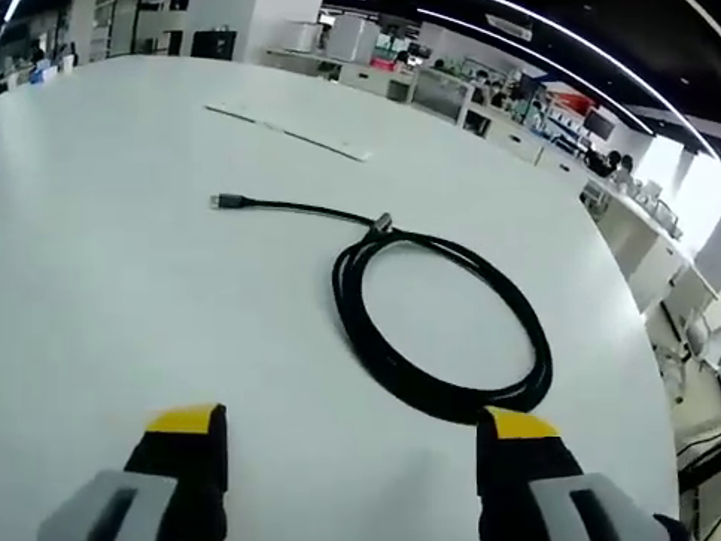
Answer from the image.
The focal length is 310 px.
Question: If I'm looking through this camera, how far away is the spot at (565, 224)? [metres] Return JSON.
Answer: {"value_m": 0.443}

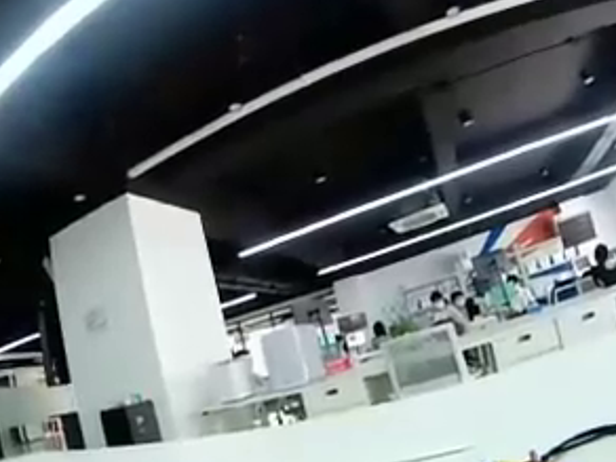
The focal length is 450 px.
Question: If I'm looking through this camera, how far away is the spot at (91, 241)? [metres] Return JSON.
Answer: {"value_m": 3.316}

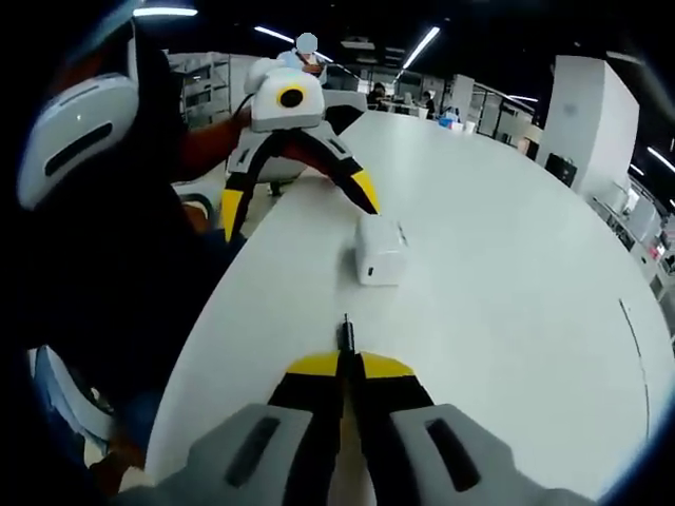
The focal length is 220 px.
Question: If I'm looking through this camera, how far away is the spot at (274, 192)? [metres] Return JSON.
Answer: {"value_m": 1.460}

